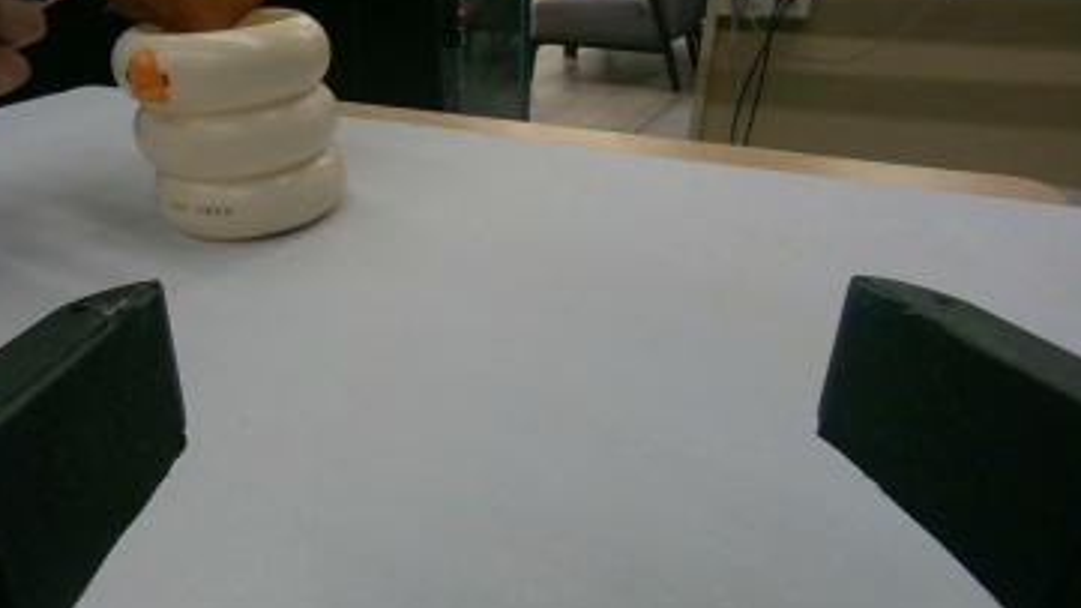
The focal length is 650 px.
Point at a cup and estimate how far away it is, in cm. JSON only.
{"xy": [232, 127], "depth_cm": 30.1}
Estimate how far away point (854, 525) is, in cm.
17.0
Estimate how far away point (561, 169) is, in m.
0.406
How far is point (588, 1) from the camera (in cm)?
311.3
